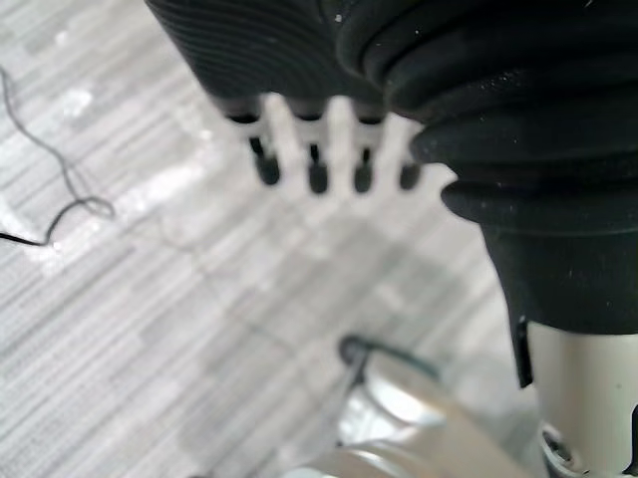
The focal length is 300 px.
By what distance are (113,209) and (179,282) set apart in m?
0.202

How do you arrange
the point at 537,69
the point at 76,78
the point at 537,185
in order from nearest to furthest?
the point at 537,69, the point at 537,185, the point at 76,78

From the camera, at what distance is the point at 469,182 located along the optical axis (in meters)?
0.075

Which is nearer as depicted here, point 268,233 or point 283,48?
point 283,48

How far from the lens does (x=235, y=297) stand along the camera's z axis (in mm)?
537

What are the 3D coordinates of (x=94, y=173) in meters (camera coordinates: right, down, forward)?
(-0.456, -0.150, 0.597)

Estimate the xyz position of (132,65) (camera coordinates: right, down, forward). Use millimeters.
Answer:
(-415, -395, 646)

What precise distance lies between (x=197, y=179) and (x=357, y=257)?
34.4 cm

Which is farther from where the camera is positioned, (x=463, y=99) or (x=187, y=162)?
(x=187, y=162)

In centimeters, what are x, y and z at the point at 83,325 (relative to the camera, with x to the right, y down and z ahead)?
(-42.1, 13.0, 52.7)

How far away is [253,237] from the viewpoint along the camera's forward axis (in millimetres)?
560

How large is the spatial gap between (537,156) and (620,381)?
0.072 metres

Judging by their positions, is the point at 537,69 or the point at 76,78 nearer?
the point at 537,69

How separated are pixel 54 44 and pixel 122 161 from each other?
35.2 cm

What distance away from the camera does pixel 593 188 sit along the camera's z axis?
6.7 centimetres

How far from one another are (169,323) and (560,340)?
0.565m

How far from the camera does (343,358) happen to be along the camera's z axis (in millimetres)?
519

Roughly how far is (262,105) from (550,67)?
8.9cm

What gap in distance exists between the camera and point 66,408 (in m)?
0.499

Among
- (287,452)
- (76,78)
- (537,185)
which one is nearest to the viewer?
(537,185)

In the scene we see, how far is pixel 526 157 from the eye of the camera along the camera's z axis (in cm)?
6.6

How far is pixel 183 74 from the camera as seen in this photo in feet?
2.093

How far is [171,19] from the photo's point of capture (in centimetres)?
7.4
